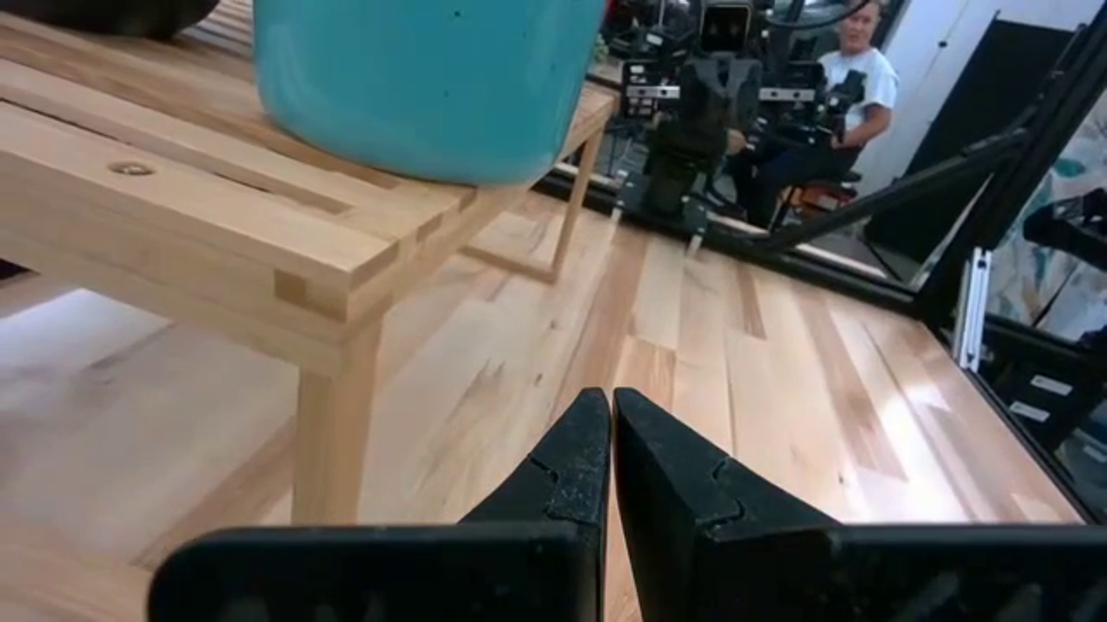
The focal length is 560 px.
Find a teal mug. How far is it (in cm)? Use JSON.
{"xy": [424, 87], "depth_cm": 14.0}
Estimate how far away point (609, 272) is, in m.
0.63
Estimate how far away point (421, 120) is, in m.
0.14
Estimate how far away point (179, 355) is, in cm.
33.3
